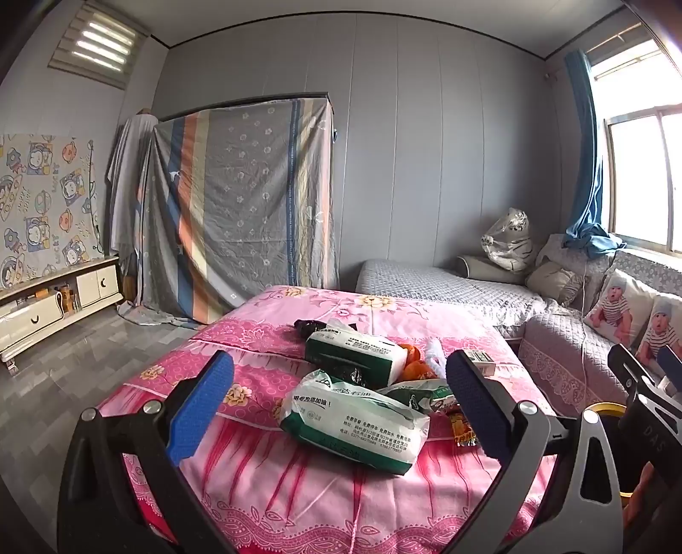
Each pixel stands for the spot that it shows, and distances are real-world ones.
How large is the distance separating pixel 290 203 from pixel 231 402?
1.41 metres

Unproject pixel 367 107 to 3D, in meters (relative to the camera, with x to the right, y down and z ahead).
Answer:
(0.217, -1.409, 1.843)

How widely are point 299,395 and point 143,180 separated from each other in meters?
2.21

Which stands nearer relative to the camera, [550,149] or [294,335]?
[294,335]

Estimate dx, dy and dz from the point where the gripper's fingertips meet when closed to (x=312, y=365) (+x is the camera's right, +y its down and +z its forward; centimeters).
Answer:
(-5.0, 12.2, 31.2)

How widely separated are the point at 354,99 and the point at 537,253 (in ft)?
6.67

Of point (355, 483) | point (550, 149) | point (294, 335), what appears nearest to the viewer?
point (355, 483)

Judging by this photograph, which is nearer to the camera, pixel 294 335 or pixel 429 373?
pixel 429 373

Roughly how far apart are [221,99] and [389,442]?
2.74m

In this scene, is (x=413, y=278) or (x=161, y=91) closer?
(x=413, y=278)

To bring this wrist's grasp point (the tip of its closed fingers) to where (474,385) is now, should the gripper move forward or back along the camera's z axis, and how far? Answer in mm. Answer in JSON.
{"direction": "back", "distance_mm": 47}

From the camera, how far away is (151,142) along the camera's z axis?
1.50m

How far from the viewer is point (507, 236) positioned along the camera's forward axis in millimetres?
1736

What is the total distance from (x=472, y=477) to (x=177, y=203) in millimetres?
2087

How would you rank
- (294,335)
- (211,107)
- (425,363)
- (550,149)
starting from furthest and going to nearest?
(550,149) → (211,107) → (294,335) → (425,363)

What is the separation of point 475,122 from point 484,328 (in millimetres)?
2057

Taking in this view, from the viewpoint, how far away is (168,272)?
1693mm

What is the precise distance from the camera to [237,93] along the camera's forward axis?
1.85 meters

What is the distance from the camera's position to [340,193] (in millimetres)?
2034

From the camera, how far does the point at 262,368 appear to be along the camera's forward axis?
16.47 inches

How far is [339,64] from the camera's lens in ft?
5.75

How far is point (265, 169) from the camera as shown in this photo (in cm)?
153.1

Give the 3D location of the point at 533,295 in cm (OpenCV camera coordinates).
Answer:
(133.7, 12.7, 146.7)

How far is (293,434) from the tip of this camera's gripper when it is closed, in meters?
0.20

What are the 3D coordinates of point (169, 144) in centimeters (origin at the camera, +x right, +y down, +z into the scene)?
(-132.3, -101.9, 151.0)

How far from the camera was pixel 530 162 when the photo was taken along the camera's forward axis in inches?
70.76

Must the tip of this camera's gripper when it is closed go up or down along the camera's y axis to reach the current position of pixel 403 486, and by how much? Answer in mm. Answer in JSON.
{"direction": "down", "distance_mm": 181}
